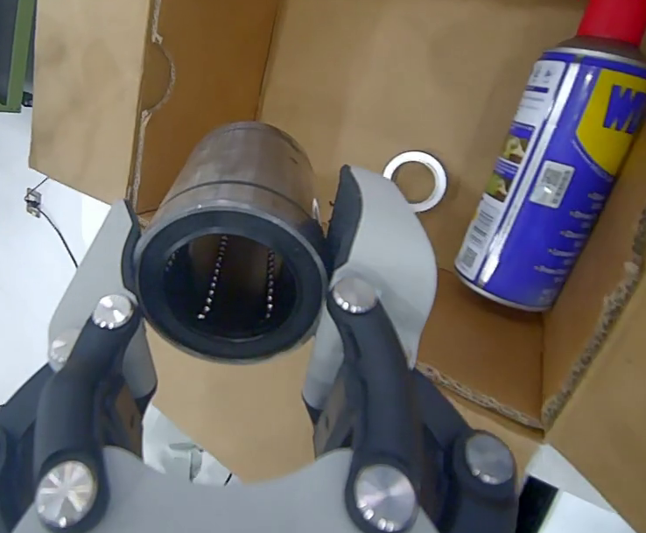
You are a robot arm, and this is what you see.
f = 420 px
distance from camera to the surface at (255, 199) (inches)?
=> 3.7 in
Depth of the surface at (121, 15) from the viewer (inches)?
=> 10.2 in
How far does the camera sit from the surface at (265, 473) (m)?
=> 0.281 m
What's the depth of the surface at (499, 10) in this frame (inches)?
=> 12.0 in
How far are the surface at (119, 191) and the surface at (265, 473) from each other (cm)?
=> 23.2 cm
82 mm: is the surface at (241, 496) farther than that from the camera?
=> No
